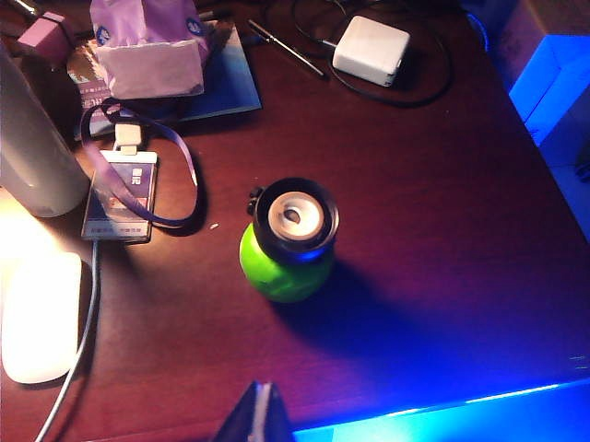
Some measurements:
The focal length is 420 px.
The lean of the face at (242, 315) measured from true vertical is 90°.
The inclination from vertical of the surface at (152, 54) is 4°.
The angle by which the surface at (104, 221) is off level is 4°.
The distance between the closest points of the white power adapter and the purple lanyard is 211 millimetres.
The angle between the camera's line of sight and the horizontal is 60°.
